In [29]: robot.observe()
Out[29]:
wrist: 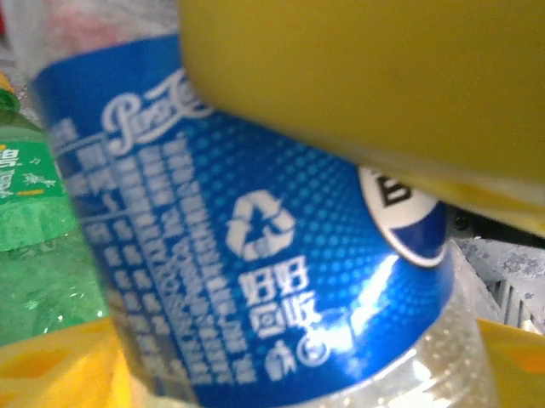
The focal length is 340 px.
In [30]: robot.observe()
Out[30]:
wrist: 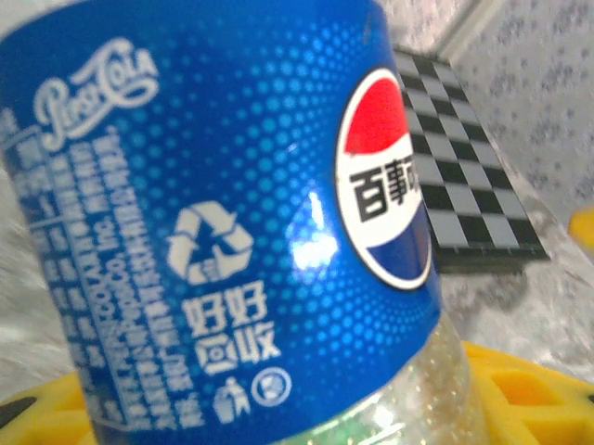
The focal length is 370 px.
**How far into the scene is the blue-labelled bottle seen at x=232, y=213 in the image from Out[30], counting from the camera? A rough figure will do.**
about 2 inches

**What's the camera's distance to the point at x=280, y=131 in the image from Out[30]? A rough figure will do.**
about 2 inches

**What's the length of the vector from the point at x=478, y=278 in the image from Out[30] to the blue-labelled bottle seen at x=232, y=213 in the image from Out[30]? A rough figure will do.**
about 17 inches

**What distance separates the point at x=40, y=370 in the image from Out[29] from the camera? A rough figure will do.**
about 3 inches

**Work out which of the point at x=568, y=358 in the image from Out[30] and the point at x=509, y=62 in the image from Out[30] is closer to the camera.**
the point at x=568, y=358 in the image from Out[30]

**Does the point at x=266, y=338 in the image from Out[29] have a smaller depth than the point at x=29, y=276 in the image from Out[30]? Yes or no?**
yes

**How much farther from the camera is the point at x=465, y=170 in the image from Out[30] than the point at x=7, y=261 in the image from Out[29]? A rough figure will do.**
11 inches

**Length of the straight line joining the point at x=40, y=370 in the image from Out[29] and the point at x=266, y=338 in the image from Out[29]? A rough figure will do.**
about 2 inches

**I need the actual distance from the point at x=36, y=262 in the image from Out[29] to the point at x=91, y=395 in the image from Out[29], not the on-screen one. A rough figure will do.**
about 6 inches

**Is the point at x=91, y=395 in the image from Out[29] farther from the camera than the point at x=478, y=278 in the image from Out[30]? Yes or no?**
no

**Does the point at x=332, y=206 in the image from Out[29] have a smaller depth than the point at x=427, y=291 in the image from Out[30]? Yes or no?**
yes

